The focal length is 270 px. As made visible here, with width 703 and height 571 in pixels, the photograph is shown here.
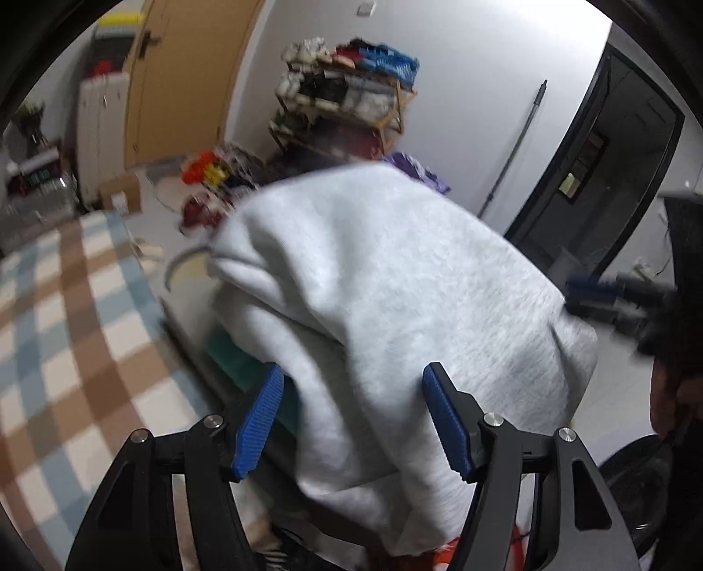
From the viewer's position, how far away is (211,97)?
54.03 inches

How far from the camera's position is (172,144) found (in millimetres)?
1406

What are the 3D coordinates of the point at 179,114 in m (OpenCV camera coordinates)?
(-1.187, -1.269, 1.277)

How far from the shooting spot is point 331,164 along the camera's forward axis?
1285 mm

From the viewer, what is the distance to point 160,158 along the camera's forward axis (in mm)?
1404

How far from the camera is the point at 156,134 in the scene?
124.0cm

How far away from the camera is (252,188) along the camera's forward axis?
132.0 cm

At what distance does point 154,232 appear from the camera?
96.3cm

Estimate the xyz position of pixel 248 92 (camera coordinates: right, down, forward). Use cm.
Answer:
(-79.7, -160.8, 156.5)

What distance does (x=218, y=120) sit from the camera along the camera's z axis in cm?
158.5

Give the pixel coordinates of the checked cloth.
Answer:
[66,307]

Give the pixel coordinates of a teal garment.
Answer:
[237,356]
